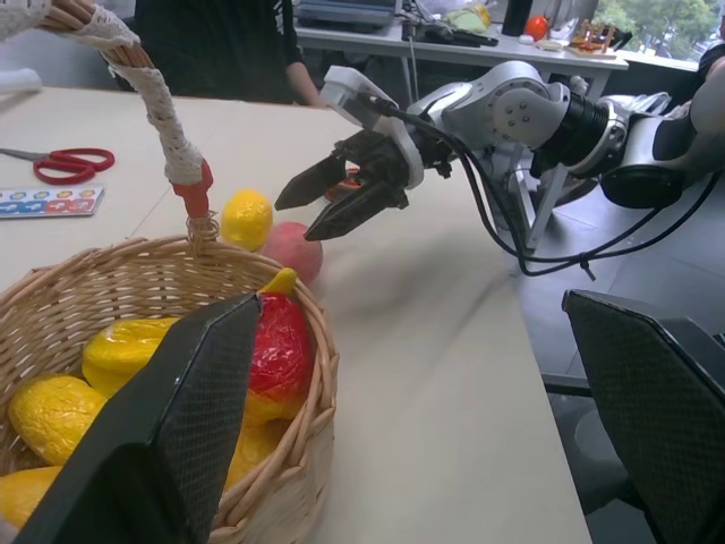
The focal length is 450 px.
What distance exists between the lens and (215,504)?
0.072 meters

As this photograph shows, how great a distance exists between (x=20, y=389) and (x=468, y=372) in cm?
29.7

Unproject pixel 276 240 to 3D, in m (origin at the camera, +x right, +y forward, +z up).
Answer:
(-0.076, 0.398, 0.029)

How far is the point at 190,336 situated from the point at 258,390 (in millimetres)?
171

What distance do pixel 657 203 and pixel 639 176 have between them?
3.7cm

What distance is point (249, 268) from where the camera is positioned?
0.993ft

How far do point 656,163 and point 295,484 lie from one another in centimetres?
36.1

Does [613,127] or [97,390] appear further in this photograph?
[613,127]

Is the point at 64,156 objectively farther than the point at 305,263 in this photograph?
Yes

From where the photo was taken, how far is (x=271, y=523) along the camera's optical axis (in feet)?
0.638

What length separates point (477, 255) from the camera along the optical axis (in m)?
0.476

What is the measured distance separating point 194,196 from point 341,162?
19.4 centimetres

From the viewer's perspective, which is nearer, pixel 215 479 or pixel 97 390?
pixel 215 479

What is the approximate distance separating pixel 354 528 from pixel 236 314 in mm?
220

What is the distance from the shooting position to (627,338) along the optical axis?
7.9 centimetres

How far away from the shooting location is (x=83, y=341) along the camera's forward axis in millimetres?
283

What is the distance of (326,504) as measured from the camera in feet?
0.868

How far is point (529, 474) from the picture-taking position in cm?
29.5

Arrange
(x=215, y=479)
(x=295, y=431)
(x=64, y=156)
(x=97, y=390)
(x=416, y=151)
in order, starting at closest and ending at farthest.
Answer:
(x=215, y=479)
(x=295, y=431)
(x=97, y=390)
(x=416, y=151)
(x=64, y=156)

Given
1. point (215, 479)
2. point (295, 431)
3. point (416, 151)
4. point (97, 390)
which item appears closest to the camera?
point (215, 479)

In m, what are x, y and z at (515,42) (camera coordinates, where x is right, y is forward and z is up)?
(0.387, 1.111, 0.583)

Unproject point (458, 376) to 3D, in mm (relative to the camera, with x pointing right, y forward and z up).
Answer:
(76, 352, -81)

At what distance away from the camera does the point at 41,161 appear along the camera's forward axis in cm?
54.4
